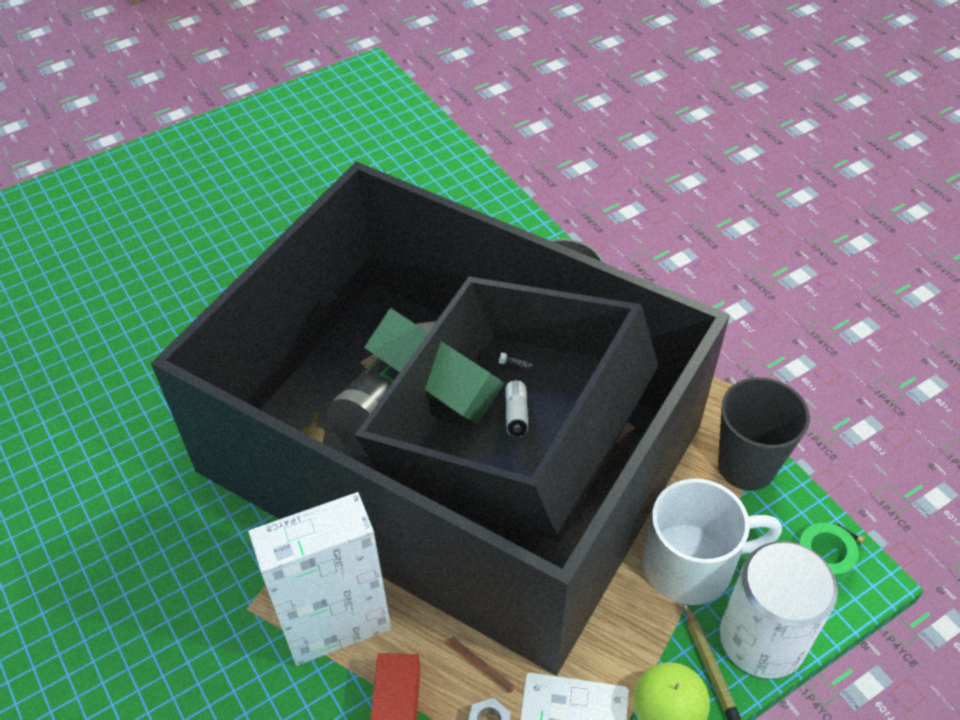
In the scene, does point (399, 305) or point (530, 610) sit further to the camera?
point (399, 305)

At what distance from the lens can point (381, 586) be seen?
0.846 metres

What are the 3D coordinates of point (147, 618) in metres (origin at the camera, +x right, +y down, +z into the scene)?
(-0.294, 0.229, 0.922)

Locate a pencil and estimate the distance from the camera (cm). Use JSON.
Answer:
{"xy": [712, 667], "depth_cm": 87.7}

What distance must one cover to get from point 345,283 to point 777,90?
6.541ft

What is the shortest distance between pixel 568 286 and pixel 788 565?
32.5cm

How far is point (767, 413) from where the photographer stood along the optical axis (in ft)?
3.250

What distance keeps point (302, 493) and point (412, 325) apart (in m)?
0.178

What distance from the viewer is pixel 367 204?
106.7cm

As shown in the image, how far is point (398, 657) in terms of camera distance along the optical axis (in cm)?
86.4

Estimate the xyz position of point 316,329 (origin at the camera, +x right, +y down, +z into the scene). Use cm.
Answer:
(-17.1, -3.2, 109.4)

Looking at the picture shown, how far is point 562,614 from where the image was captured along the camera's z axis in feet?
2.597

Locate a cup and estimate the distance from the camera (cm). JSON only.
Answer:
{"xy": [761, 423], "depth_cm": 100.2}

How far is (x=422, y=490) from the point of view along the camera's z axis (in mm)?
873

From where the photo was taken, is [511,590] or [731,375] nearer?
[511,590]

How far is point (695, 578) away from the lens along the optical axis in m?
0.885

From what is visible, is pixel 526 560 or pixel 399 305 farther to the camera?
pixel 399 305

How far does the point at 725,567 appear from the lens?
878mm

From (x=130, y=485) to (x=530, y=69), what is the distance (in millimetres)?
2085
